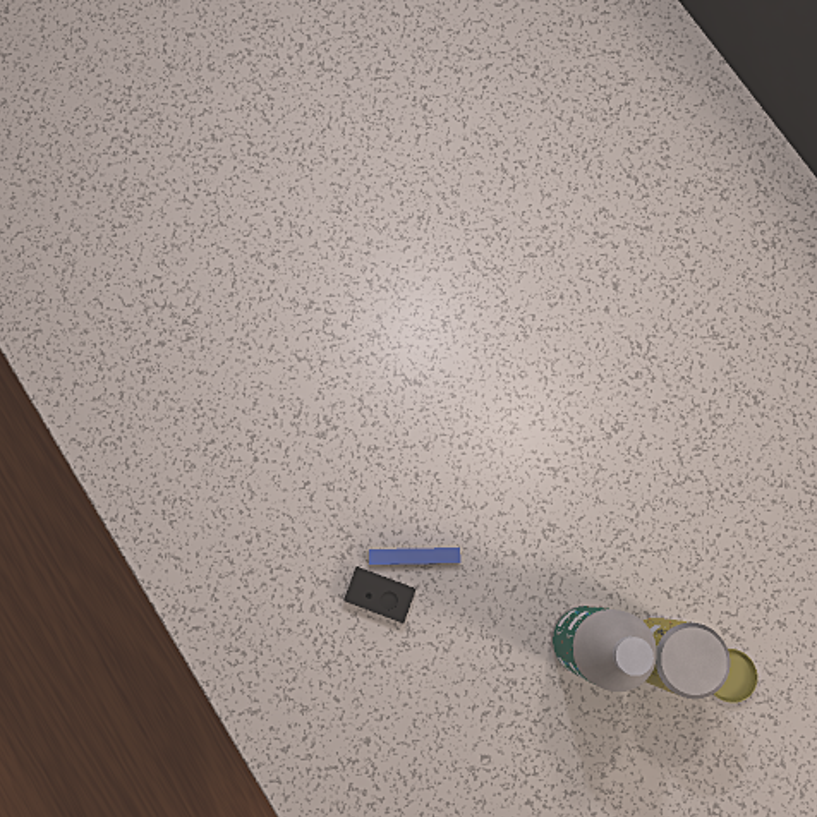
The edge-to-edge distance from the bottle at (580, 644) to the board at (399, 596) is 14.3cm.
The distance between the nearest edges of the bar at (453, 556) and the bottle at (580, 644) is 11.3cm.
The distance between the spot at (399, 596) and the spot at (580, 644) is 20.6cm.
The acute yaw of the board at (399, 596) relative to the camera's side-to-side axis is 20°.
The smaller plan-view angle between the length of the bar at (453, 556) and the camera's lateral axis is 1°.
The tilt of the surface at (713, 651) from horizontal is 2°.
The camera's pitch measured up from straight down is 10°.
